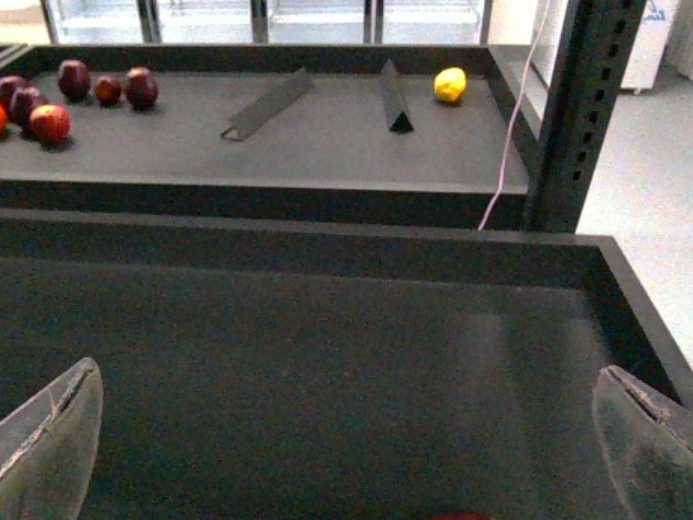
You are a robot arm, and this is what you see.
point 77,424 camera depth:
3.4 inches
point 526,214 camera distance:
32.9 inches
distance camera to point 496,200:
33.8 inches
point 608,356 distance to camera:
28.1 inches
